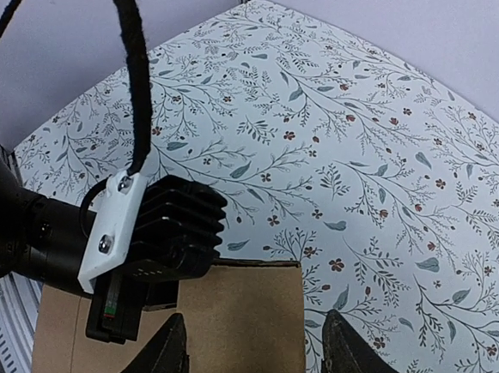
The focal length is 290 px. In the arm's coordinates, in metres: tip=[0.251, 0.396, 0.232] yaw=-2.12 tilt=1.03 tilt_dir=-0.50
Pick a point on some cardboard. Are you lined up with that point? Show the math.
Cardboard: at (242, 311)
Going straight down, the gripper lands at: (259, 331)
Error right in the image ≈ -0.008 m
Error up in the image ≈ 0.010 m
Image right, in the arm's axes = (cos(yaw), sin(yaw)) = (cos(-2.12), sin(-2.12)) = (-0.522, -0.853)
Image up, in the arm's axes = (-sin(yaw), cos(yaw)) = (0.853, -0.522)
Move = error right * image right + error up * image up = -0.008 * (-0.522, -0.853) + 0.010 * (0.853, -0.522) = (0.013, 0.002) m
Goal = tip + move = (0.251, 0.396) + (0.013, 0.002) = (0.264, 0.398) m
Length of the move = sqrt(0.013^2 + 0.002^2) = 0.013 m
Lined up (within 0.02 m)? 0.013 < 0.02, so yes
